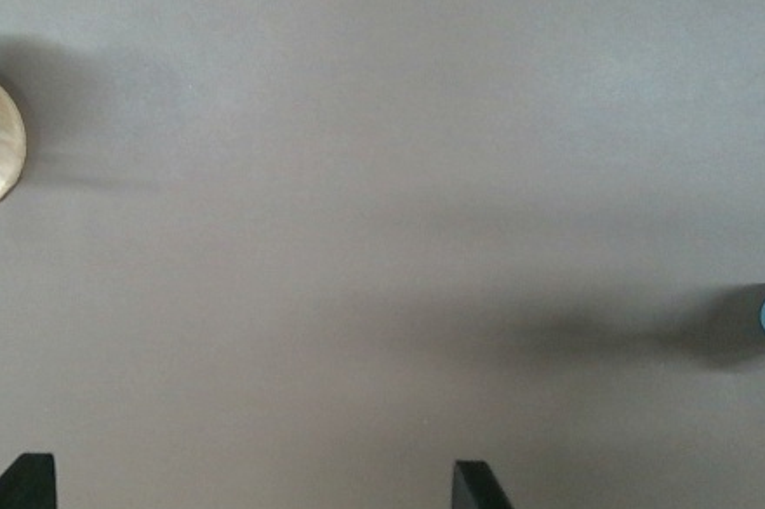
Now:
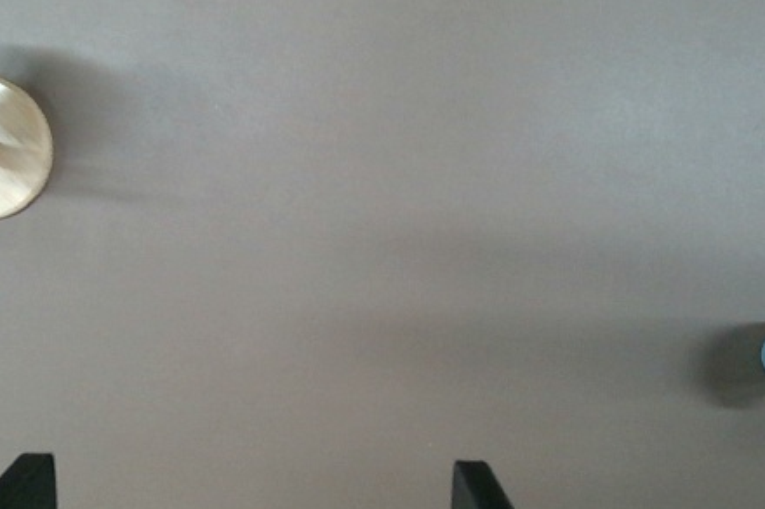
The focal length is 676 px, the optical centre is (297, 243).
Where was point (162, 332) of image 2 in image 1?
[148, 320]
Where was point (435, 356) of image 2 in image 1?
[427, 333]
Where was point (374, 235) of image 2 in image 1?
[359, 211]
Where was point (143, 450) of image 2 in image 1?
[135, 440]
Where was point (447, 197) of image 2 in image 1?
[433, 169]
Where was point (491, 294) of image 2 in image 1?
[482, 267]
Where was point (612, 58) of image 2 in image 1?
[598, 17]
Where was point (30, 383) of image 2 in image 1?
[17, 377]
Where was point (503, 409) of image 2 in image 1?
[499, 383]
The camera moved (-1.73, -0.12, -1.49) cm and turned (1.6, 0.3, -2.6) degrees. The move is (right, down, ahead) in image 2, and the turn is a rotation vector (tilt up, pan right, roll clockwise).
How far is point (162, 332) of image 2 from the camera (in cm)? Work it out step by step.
In image 1: (148, 320)
Lens distortion: small
Without the rotation = (148, 320) rotated by (-1.6, -0.3, 2.6) degrees = (140, 332)
Parallax in x = 140 - 162 = -22 px
Pixels from centre = 140 - 297 = -157 px
Depth = (focal length × move right - pixels from centre × move ahead) / parallax = (676 × (-1.73) - (-157) × (-1.49)) / (-22) = (-1169.48 - 233.93) / (-22) = -1403.41 / (-22) = 63.8 cm
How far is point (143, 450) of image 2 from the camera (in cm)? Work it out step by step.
In image 1: (135, 440)
Lens distortion: small
Without the rotation = (135, 440) rotated by (-1.6, -0.3, 2.6) degrees = (121, 453)
Parallax in x = 121 - 143 = -22 px
Pixels from centre = 121 - 297 = -176 px
Depth = (focal length × move right - pixels from centre × move ahead) / parallax = (676 × (-1.73) - (-176) × (-1.49)) / (-22) = (-1169.48 - 262.24) / (-22) = -1431.72 / (-22) = 65.1 cm
